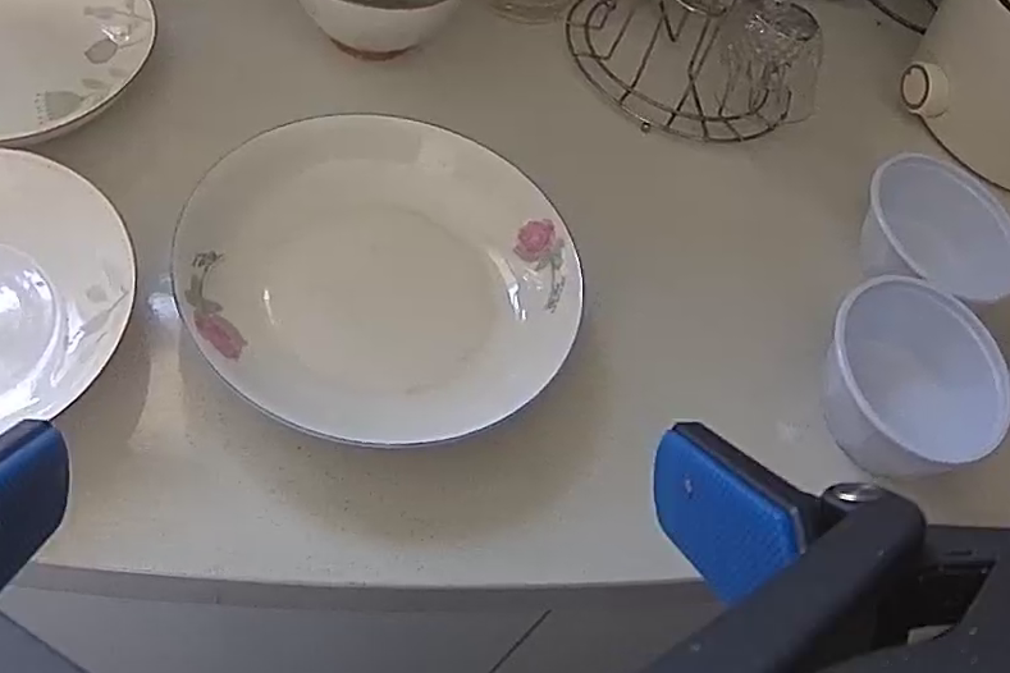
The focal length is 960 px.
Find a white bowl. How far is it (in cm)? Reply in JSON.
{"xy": [915, 390], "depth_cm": 47.1}
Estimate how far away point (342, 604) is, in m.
0.40
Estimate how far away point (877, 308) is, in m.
0.47
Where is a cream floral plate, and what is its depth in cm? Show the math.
Pixel: (375, 280)
Endpoints: (173, 280), (581, 280)
Apparent size = 581 − 173 = 408 px
Actual size ≈ 19.9 cm
Distance = focal length × actual size / apparent size = 960 × 19.9 / 408 = 46.8 cm
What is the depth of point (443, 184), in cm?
51.9
